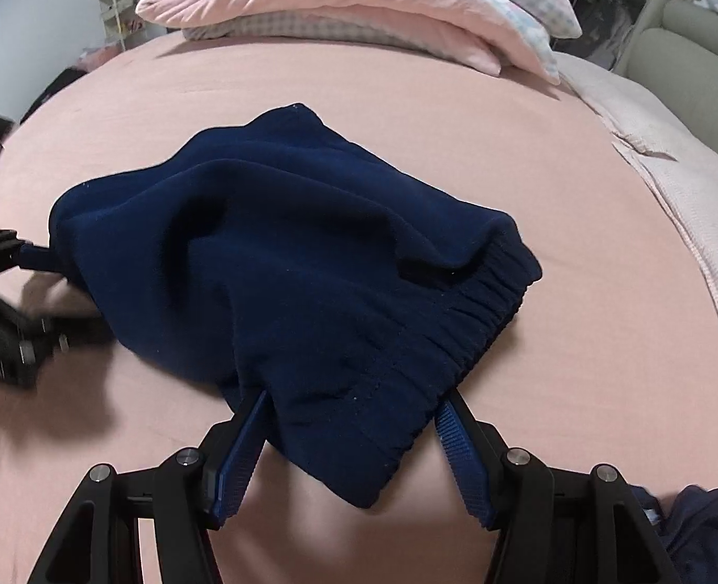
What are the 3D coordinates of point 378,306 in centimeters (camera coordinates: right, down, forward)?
(0.7, 0.5, 11.0)

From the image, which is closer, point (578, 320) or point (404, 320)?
point (404, 320)

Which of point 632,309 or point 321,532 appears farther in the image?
point 632,309

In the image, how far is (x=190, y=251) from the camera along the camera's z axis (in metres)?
0.11

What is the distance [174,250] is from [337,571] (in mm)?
140

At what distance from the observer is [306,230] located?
4.69 inches

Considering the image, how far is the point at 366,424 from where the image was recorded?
99 mm

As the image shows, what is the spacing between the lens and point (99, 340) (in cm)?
13.5

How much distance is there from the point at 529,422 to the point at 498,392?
0.071ft

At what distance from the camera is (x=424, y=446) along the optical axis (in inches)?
4.69

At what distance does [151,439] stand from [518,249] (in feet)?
0.60

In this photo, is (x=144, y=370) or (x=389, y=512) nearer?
(x=389, y=512)

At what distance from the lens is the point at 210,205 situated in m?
0.12

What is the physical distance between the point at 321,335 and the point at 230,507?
0.06 metres

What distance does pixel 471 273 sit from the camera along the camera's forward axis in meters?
0.12

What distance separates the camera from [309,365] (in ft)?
0.34

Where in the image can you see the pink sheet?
(592, 310)

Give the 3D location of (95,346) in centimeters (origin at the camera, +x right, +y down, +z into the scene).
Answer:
(-14.7, 2.8, 13.3)
